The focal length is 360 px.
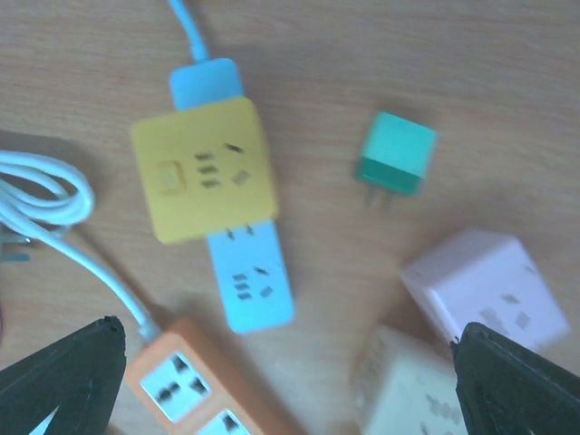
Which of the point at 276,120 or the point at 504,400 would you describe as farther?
the point at 276,120

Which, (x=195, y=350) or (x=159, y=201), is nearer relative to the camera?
(x=159, y=201)

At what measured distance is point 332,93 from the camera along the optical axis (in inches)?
9.86

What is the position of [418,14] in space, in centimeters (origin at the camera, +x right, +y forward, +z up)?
(9.2, 24.9, 14.2)

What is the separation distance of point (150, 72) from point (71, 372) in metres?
0.229

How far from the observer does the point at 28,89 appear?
9.97 inches

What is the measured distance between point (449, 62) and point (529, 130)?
7.5 centimetres

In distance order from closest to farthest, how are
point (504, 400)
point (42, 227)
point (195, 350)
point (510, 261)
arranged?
point (504, 400), point (510, 261), point (195, 350), point (42, 227)

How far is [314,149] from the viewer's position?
25.1 cm

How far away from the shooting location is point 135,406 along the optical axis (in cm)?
25.7

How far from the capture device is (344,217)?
0.252 meters

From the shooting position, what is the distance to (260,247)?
0.743 feet

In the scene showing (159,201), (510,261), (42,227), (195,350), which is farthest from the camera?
(42,227)

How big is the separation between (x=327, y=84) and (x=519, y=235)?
17.3 cm

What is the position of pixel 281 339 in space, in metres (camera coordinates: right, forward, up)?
(-0.004, 0.255, -0.089)

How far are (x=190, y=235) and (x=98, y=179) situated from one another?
0.130 m

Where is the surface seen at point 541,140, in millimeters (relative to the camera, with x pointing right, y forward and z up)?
(180, 249, 53)

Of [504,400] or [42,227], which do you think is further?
[42,227]

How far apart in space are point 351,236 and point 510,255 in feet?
0.320

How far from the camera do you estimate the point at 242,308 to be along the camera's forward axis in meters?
0.227

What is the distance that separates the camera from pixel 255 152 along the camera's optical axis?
165mm

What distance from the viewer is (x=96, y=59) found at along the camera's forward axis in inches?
9.93
